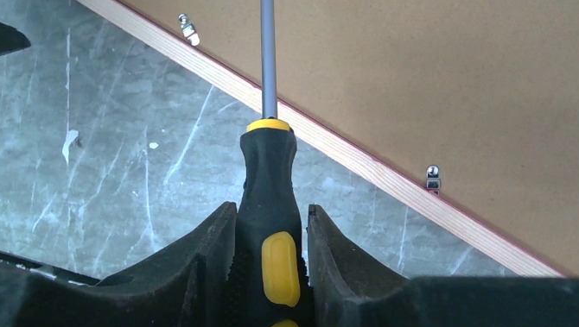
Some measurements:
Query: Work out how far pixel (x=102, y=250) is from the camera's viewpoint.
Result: 33.4 cm
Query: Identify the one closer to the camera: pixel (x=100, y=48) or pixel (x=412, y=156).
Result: Pixel (x=412, y=156)
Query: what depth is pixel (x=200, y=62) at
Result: 26.8 cm
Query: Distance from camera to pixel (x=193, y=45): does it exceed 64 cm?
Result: No
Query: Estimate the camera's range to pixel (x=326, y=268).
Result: 8.2 cm
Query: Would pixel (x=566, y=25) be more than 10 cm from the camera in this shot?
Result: Yes
